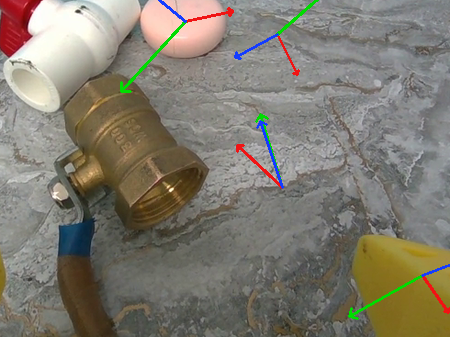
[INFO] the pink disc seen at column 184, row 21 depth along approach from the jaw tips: 13 centimetres.
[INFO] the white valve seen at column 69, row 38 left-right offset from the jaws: 5 centimetres left.
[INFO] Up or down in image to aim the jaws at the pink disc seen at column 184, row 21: Up.
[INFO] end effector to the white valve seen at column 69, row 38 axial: 10 centimetres.
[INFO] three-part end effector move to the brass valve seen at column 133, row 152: 2 centimetres left, 1 centimetre up and 4 centimetres forward.
